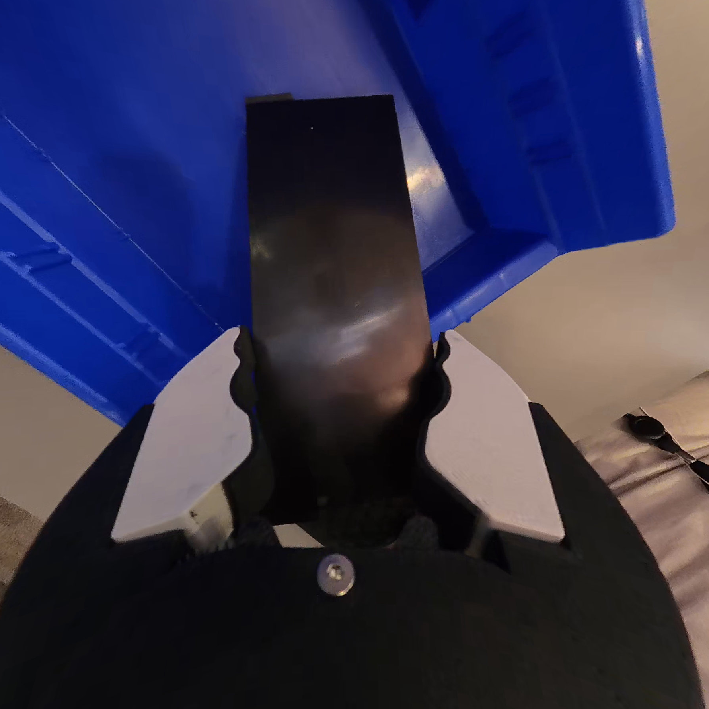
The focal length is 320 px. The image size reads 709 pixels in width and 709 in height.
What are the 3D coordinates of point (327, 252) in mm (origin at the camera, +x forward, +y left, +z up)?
(136, 12, 43)

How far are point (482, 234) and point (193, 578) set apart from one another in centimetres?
22.7

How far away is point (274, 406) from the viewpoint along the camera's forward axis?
0.402 ft

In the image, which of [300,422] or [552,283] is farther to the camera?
[552,283]

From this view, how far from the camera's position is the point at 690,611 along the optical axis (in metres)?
0.309

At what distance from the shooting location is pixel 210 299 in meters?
0.202

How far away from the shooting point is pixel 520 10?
0.115 m

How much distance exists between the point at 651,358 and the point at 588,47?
0.284 m

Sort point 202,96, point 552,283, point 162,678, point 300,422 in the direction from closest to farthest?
point 162,678
point 300,422
point 202,96
point 552,283

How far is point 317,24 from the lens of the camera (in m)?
0.157

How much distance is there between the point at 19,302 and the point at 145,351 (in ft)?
0.148

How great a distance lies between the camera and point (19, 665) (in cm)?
4.2

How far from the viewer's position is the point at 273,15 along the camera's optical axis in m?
0.152

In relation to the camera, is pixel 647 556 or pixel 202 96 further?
pixel 202 96

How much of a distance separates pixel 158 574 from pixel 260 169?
0.494 feet

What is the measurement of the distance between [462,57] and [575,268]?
0.165 metres

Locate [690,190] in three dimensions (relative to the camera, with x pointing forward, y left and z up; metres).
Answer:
(0.231, -0.235, 0.115)

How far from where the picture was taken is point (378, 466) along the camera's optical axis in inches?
4.80

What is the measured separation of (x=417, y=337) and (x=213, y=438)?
8.4 cm

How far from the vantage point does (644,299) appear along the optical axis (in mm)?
264

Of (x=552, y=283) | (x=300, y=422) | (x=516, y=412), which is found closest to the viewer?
(x=516, y=412)

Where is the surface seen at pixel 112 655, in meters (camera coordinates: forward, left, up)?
(0.041, 0.031, -0.039)

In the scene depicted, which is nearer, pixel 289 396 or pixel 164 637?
pixel 164 637
